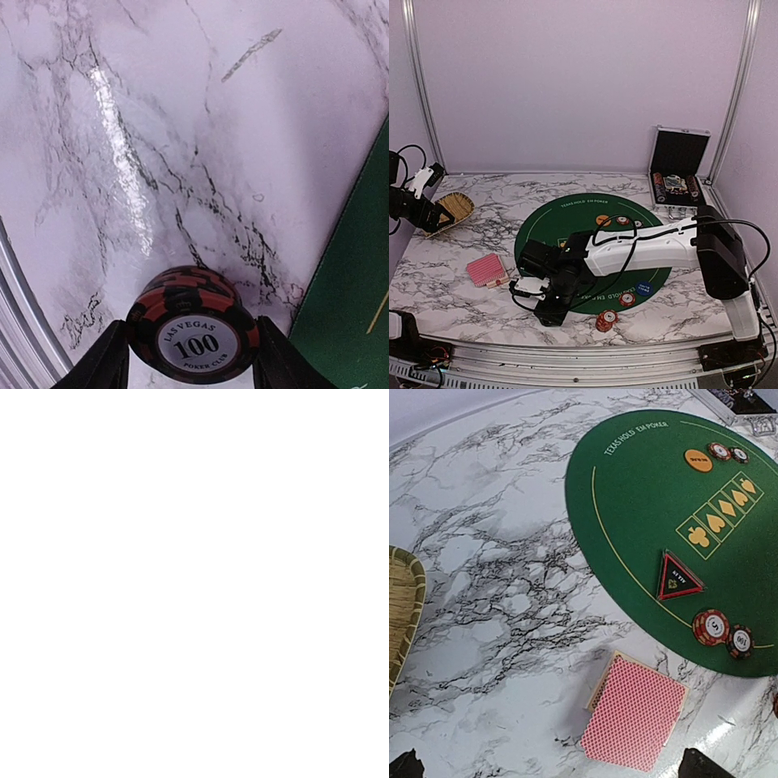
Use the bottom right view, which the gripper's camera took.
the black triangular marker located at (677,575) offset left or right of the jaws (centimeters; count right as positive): 15
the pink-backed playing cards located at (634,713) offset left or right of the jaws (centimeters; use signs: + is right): 8
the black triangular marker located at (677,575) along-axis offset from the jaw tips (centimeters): 26
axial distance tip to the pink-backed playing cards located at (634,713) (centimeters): 14
